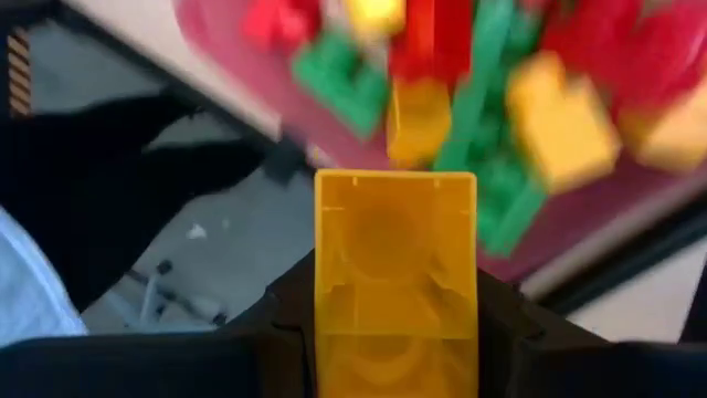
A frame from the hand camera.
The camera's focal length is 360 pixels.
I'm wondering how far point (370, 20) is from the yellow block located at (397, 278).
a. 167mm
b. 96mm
a
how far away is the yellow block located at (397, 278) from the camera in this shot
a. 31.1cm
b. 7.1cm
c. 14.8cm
b
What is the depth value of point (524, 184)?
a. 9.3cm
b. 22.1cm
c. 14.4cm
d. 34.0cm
b
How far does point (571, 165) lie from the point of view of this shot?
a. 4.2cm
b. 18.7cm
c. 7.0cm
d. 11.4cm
b
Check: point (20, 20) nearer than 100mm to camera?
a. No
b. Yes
a
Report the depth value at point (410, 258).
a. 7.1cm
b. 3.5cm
a
